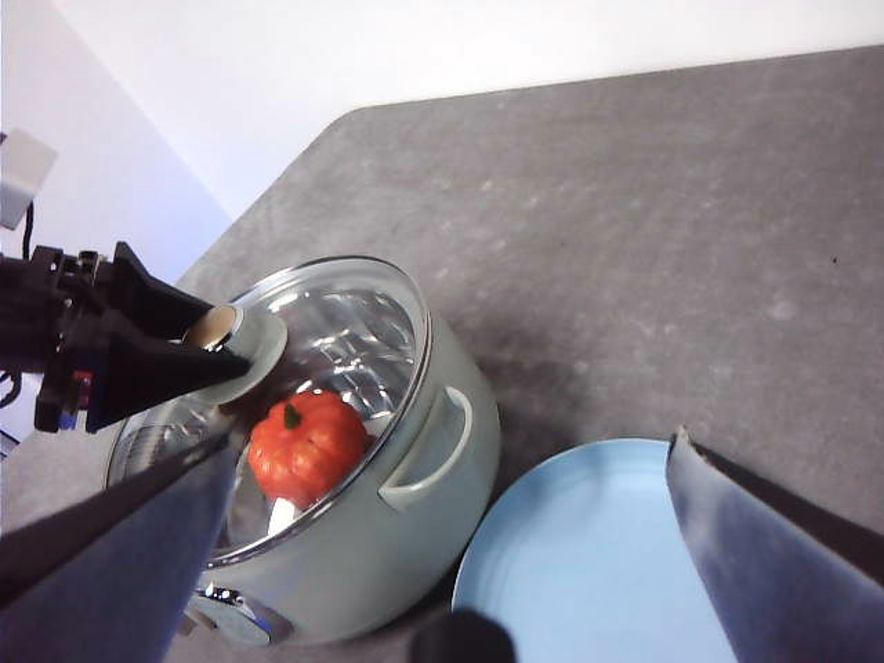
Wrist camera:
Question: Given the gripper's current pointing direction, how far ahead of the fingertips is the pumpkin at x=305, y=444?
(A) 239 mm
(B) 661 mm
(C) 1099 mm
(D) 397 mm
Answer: (A) 239 mm

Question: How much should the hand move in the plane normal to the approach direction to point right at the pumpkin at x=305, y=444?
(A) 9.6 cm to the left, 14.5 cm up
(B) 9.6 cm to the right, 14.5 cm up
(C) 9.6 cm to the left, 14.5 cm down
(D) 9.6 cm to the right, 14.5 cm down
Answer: (C) 9.6 cm to the left, 14.5 cm down

